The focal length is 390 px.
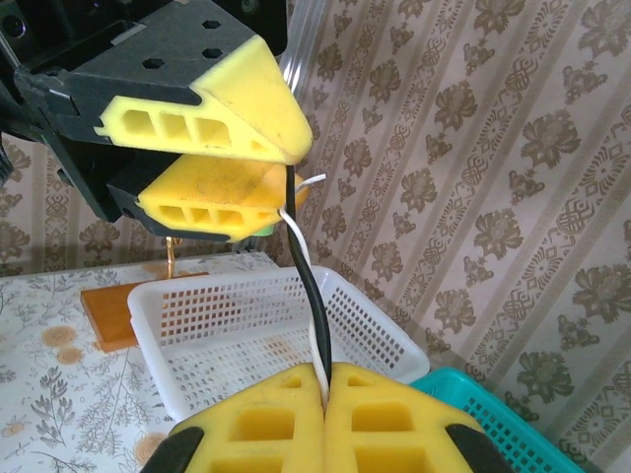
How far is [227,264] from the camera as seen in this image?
79.7 cm

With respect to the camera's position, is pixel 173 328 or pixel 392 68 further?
pixel 392 68

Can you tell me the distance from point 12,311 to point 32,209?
0.600 feet

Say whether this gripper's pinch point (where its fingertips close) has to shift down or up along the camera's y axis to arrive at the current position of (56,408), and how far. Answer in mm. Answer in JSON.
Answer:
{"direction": "down", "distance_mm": 157}

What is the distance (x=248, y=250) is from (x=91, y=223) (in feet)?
1.112

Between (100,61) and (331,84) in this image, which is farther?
(331,84)

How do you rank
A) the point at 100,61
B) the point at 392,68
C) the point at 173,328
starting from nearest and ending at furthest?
the point at 100,61 < the point at 173,328 < the point at 392,68

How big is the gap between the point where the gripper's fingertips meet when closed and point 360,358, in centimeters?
55.1

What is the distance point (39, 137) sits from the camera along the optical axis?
139mm

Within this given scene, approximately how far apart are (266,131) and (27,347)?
53.6 centimetres

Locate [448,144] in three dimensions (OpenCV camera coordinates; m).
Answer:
(0.194, -0.137, 0.574)

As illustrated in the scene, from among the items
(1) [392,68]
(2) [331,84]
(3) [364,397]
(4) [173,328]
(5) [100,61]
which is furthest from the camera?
(2) [331,84]

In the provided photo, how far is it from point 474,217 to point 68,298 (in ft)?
2.015

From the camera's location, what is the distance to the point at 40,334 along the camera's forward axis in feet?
1.650

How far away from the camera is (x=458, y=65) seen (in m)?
0.554

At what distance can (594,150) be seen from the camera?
1.462ft

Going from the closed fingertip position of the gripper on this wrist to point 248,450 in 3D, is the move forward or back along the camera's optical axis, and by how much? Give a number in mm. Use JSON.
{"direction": "back", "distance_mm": 34}

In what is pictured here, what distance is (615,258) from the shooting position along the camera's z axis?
1.435 feet

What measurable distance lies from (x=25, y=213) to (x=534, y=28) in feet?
2.597

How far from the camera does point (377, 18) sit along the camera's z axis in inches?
25.54

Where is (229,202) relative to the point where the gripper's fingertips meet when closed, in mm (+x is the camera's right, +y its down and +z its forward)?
(-34, -48, 50)

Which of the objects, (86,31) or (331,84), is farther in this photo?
(331,84)

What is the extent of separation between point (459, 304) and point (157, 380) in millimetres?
424

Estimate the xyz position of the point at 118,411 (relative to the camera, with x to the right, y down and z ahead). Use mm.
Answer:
(-232, 204, 443)

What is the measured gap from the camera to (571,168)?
0.463m

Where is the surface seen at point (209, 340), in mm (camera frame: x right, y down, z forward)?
(-162, 155, 572)

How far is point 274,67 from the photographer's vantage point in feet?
0.396
